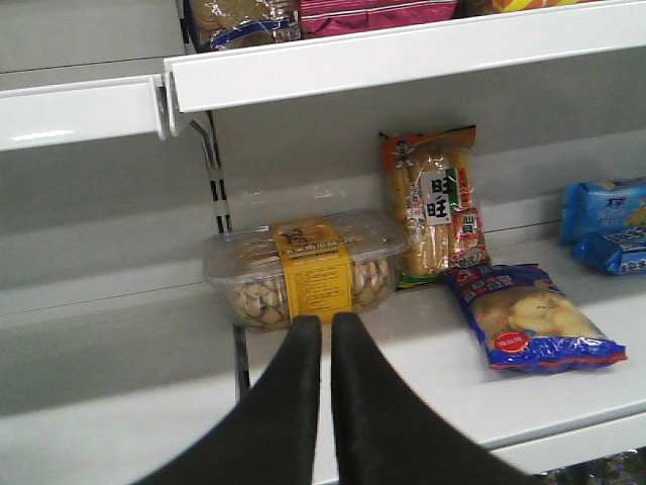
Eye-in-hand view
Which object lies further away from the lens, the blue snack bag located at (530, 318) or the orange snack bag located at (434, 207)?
The orange snack bag
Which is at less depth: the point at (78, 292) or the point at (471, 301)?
The point at (471, 301)
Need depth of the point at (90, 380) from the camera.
About 21 inches
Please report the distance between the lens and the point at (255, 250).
About 23 inches
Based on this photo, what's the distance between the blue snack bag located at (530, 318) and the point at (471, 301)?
About 3 inches
